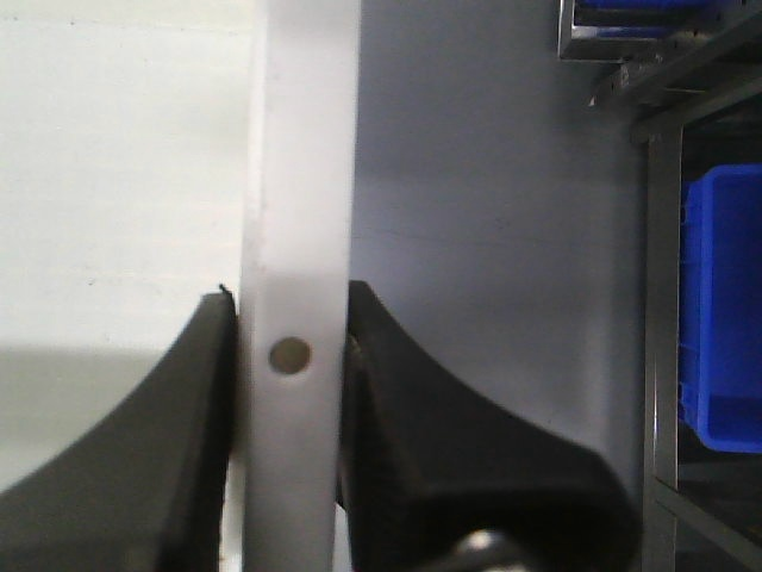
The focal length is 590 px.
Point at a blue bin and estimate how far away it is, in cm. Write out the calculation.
Location: (720, 268)
Edge pixels: (720, 167), (720, 449)
Apparent span = 449 - 167 = 282 px
True span ≈ 41.7 cm
Depth = focal length × true span / apparent span = 590 × 41.7 / 282 = 87.2 cm
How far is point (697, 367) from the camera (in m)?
0.90
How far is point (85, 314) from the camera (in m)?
0.28
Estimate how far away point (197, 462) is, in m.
0.07
